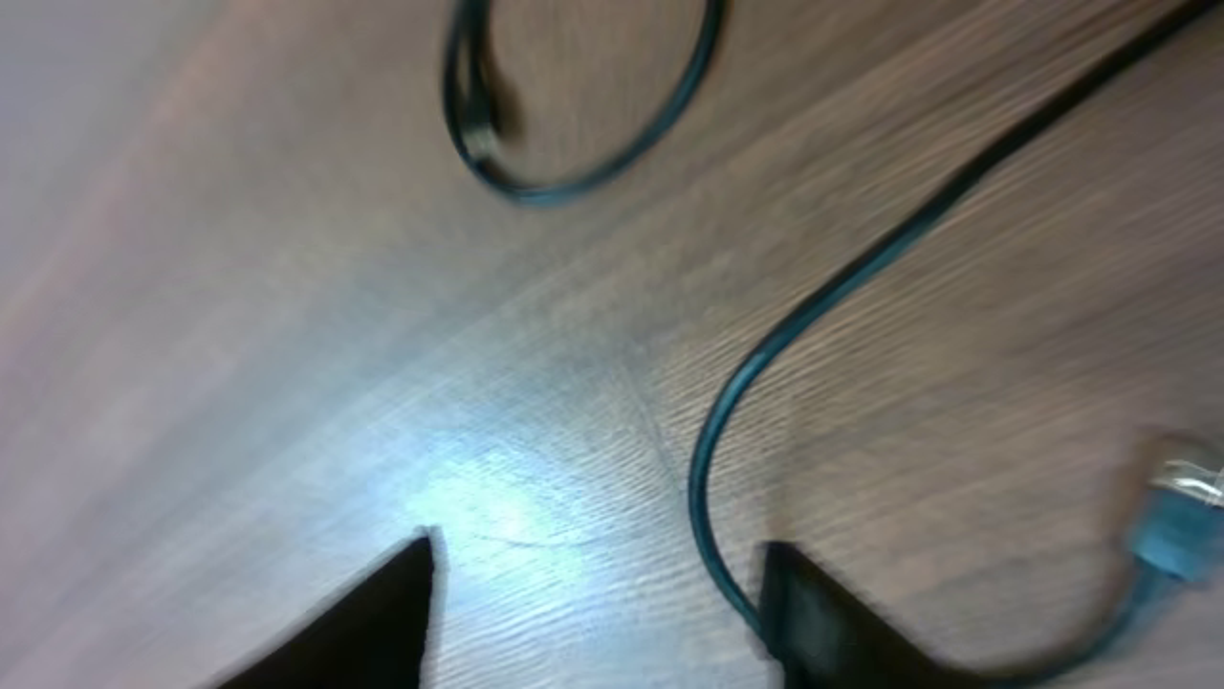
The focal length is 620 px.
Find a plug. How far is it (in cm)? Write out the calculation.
Location: (1175, 542)
Edge pixels: (1165, 572), (1208, 448)
Apparent size = √((1208 - 1165)² + (572 - 448)²) = 131 px
Physical size ≈ 3.3 cm
Depth = focal length · physical size / apparent size = 620 · 3.3 / 131 = 15.6 cm
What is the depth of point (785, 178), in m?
0.199
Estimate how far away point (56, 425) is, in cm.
41.0
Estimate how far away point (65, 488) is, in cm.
40.2
